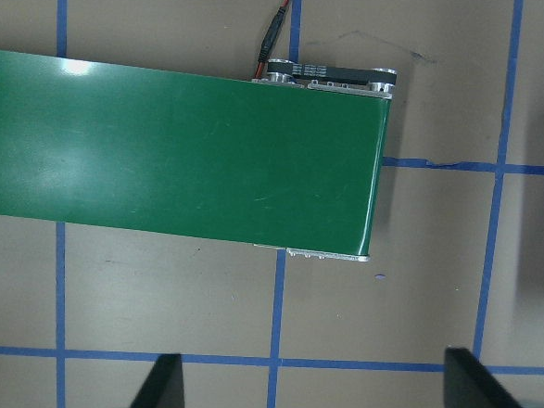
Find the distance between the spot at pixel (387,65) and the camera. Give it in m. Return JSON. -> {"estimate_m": 0.453}
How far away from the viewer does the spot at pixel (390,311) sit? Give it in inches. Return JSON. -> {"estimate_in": 19.4}
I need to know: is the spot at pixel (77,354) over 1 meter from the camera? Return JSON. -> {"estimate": false}
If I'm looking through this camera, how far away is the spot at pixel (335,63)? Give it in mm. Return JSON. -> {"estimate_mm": 452}
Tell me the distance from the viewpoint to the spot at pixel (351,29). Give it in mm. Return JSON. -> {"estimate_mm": 447}
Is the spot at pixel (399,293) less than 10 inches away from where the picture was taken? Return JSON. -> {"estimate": false}
